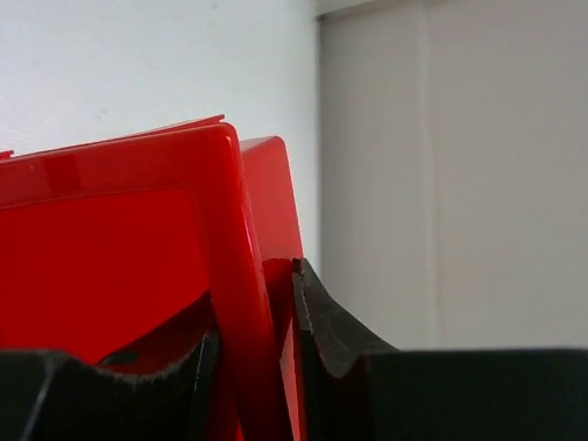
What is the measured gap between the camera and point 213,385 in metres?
0.09

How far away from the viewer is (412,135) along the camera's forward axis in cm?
66.3

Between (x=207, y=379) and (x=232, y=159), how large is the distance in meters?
0.04

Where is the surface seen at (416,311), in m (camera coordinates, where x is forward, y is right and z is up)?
(0.640, 0.169, -0.125)

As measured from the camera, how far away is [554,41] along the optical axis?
591 mm

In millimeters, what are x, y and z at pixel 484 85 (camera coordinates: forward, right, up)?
(626, 261, 185)

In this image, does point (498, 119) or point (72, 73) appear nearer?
point (72, 73)

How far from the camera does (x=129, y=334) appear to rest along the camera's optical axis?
0.16m

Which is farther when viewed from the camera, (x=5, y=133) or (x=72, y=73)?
(x=72, y=73)

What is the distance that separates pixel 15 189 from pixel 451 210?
23.83 inches

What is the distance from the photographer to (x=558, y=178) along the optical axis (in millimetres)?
579

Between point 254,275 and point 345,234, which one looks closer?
point 254,275

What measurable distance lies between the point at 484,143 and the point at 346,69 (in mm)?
240

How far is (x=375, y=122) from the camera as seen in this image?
0.69 m

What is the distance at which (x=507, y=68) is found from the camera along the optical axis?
24.20 inches

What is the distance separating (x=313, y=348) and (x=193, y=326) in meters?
0.03

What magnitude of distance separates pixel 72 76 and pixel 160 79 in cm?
7.5

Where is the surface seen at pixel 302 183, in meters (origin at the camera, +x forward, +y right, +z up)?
(0.540, 0.009, 0.044)

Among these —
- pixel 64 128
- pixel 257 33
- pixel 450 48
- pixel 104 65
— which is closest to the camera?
pixel 64 128

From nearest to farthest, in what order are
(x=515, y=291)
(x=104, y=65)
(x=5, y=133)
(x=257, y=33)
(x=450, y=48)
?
(x=5, y=133) < (x=104, y=65) < (x=257, y=33) < (x=515, y=291) < (x=450, y=48)

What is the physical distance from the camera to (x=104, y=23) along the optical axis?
0.28 metres

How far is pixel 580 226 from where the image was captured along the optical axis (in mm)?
564

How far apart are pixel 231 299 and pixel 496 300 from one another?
58.4cm
